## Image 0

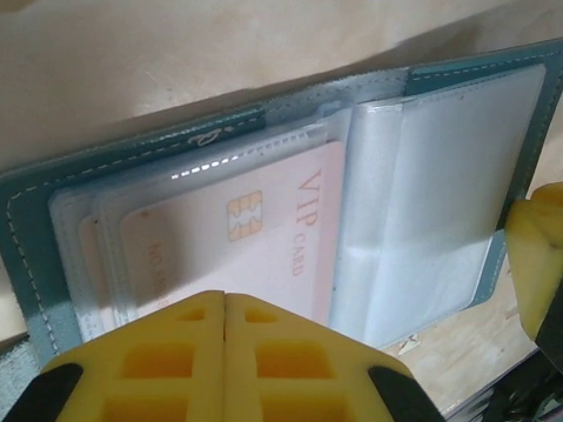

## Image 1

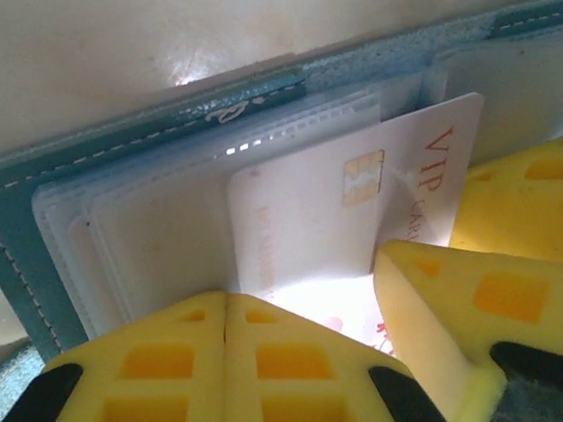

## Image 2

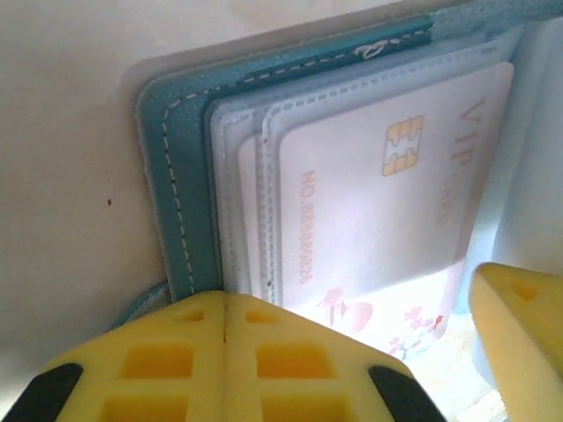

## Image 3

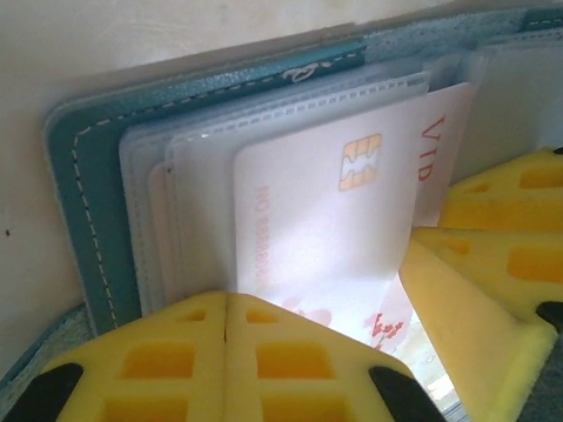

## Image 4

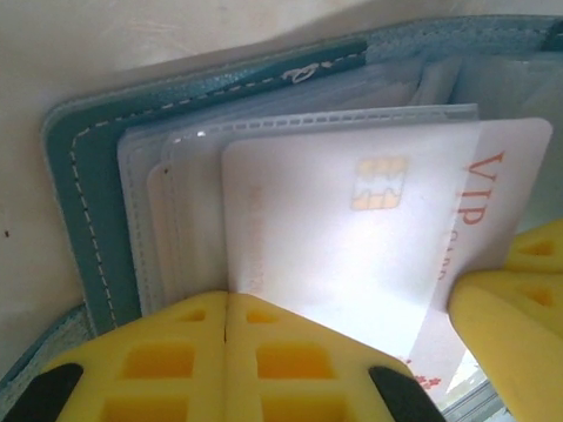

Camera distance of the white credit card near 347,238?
8.5 centimeters
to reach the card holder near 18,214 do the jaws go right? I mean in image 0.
no
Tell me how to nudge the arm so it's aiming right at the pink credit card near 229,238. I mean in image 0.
right: 0.1 centimeters; up: 0.8 centimeters
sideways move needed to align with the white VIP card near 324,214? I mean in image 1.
right: 1.9 centimeters
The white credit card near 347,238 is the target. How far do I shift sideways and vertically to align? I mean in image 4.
right: 2.2 centimeters; up: 2.0 centimeters
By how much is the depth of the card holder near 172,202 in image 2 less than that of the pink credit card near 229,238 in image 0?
2.7 centimeters
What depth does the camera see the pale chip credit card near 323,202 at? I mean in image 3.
9.0 centimeters
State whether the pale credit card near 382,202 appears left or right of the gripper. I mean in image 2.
right
